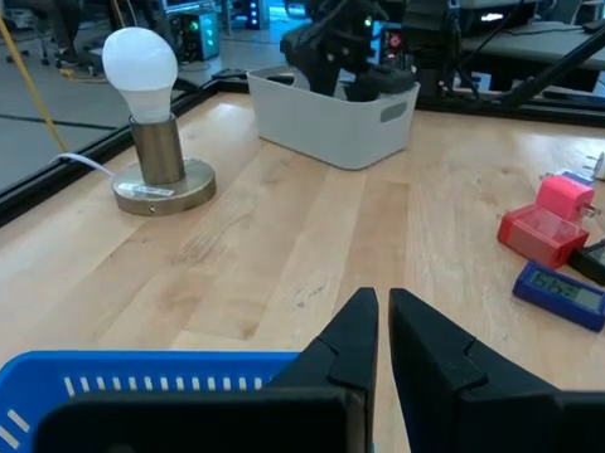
The spot at (409,68) lies at roughly 67.2 cm from the camera.
Between the spot at (275,290) and the spot at (69,128), the one lying at greater depth is the spot at (69,128).
A string stretched from the spot at (409,68) to the spot at (557,24) would measure 87.5 cm.
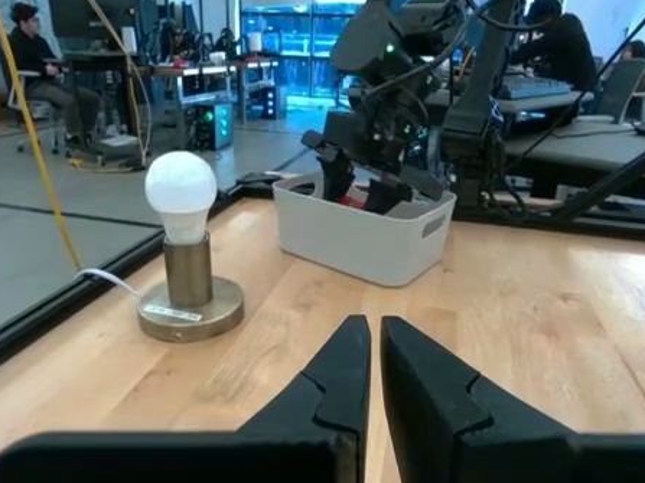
The spot at (466,351) lies at roughly 41.0 cm from the camera.
Between the spot at (93,154) and the spot at (155,439), the one lying at greater depth is the spot at (93,154).
A string stretched from the spot at (155,439) to the spot at (466,351) would measure 40.8 cm.
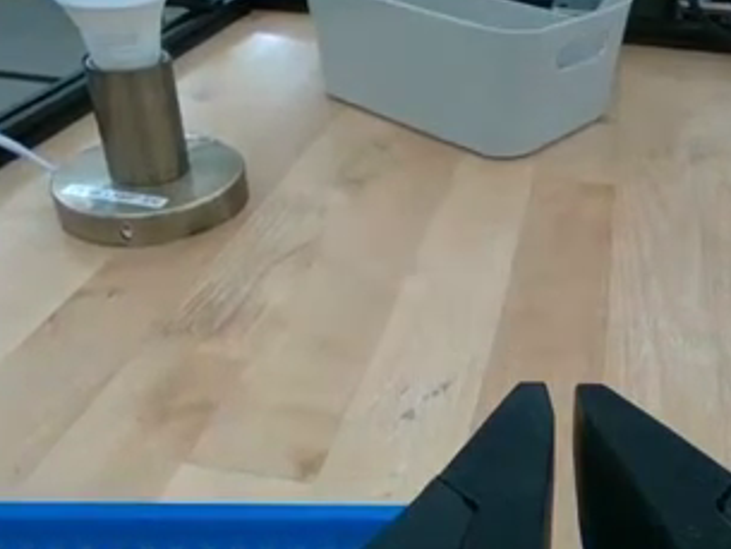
The spot at (677,109) lies at roughly 55.0 cm from the camera.
Between the spot at (389,240) and the spot at (228,51), the one lying at greater depth is the spot at (228,51).
A string stretched from the spot at (442,212) to the spot at (677,109) would measure 24.0 cm.
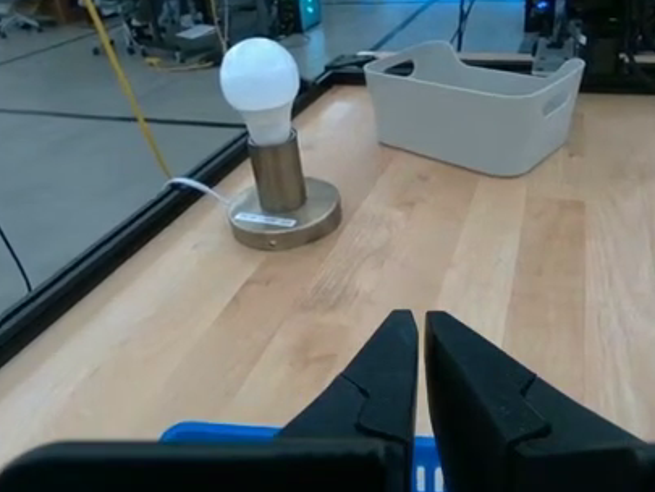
The spot at (429,449) lies at roughly 20.7 cm from the camera.
Between the spot at (437,395) and the spot at (120,109), the one lying at greater depth is the spot at (120,109).
A string stretched from the spot at (429,449) to the spot at (120,109) would measure 362.0 cm.
